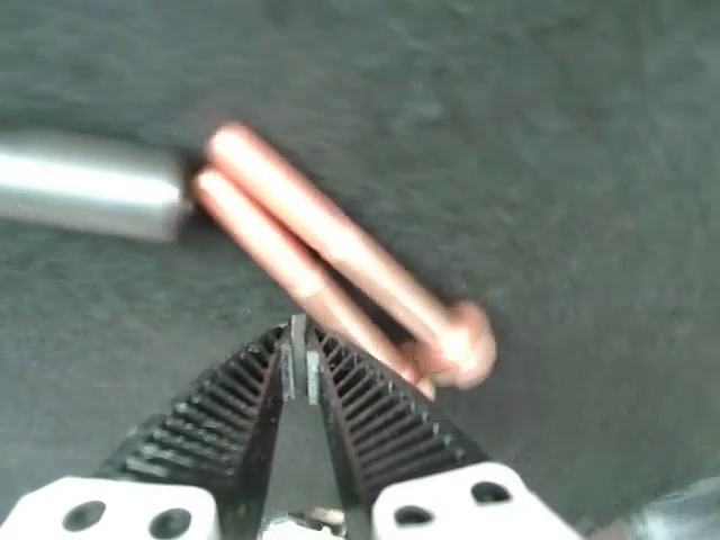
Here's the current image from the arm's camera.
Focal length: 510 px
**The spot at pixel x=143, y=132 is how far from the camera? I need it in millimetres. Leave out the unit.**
108

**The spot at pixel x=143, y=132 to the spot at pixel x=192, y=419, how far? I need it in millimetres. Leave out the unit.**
60

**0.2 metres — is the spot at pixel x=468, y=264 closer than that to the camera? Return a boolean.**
true

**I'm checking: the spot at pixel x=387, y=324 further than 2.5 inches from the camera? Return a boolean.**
true

